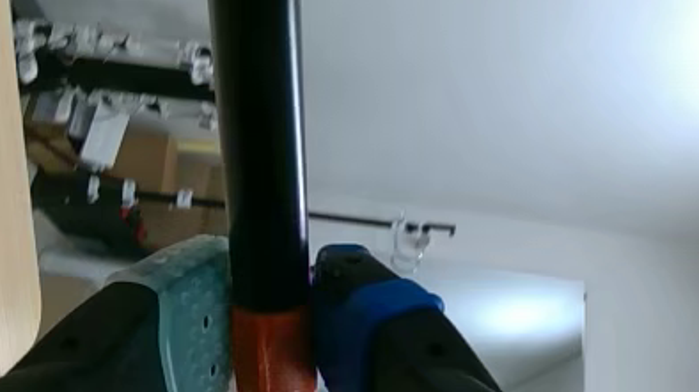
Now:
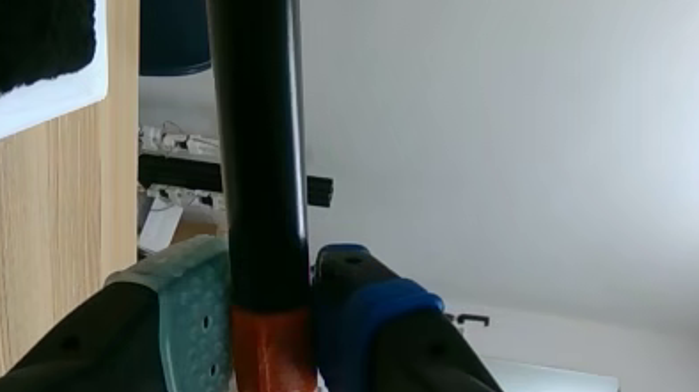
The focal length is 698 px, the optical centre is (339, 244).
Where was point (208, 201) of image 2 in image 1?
[155, 108]
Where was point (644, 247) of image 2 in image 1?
[616, 149]
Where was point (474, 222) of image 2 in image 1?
[439, 125]
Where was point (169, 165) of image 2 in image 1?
[109, 69]
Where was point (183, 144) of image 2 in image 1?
[122, 45]
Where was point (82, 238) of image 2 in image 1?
out of view
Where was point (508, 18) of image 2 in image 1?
out of view
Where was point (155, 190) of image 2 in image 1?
[97, 96]
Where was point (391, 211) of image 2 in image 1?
[351, 115]
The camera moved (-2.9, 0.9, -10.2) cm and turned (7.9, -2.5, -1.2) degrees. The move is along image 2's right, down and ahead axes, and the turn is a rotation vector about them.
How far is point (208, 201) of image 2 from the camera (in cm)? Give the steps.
Same point in image 1: (155, 108)
Lens distortion: small
With the camera's turn undone = (155, 108) rotated by (-7.9, 2.5, 1.2) degrees = (192, 203)
Shift in x = 192 - 208 = -16 px
Pixels from centre = 192 - 339 = -147 px
Depth = (focal length · move right - pixels from centre · move ahead) / shift = (698 · (-2.9) - (-147) · (-10.2)) / (-16) = (-2024.2 - 1499.4) / (-16) = -3523.6 / (-16) = 220.2 cm
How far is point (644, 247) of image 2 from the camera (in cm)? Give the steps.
Same point in image 1: (616, 149)
Lens distortion: small
With the camera's turn undone = (616, 149) rotated by (-7.9, 2.5, 1.2) degrees = (650, 251)
Shift in x = 650 - 644 = 6 px, too small to triangulate
Depth by eye ≈ 214.2 cm
